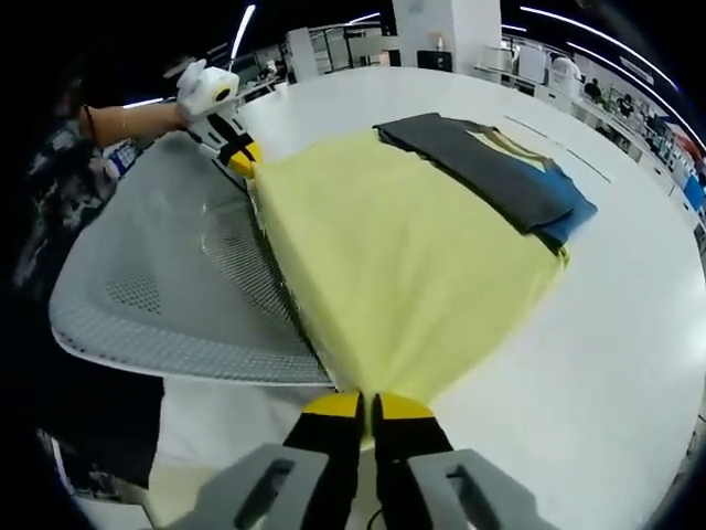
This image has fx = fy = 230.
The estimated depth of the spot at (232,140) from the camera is 0.234 m.
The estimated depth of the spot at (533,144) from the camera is 0.286 m.
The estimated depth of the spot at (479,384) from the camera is 0.122 m.
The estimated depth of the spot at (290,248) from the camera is 0.177 m.
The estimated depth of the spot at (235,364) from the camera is 0.100 m.
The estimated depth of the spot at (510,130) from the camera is 0.316 m.
